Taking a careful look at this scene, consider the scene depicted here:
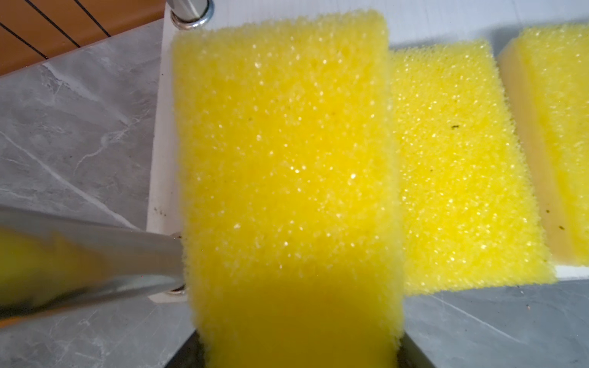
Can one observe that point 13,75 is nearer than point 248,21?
No

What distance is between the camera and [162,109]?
0.541 ft

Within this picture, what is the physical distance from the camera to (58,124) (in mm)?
247

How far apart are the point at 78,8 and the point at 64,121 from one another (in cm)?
10.9

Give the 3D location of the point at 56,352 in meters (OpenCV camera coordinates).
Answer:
(-0.182, 0.122, 0.198)

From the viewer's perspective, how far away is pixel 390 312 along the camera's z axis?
0.233 feet

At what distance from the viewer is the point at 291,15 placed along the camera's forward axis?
6.86 inches

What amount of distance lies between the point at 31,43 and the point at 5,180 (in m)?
0.141

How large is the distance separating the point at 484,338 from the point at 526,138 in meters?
0.132

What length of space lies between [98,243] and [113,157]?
0.621 feet

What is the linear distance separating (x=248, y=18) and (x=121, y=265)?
0.161 metres

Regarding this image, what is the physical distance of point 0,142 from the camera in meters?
0.247

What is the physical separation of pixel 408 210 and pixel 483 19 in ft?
0.446

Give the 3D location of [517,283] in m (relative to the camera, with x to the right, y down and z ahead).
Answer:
(0.097, 0.040, 0.109)

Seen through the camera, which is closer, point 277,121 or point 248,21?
point 277,121

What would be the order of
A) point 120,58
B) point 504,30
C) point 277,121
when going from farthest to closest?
point 120,58
point 504,30
point 277,121

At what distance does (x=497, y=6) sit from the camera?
0.535ft

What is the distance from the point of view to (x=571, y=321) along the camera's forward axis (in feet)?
0.572

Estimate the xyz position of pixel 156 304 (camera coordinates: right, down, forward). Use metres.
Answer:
(-0.107, 0.088, 0.200)

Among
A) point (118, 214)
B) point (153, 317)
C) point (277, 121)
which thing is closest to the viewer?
point (277, 121)

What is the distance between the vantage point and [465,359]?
0.571 ft

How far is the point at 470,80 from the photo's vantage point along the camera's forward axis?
128 mm
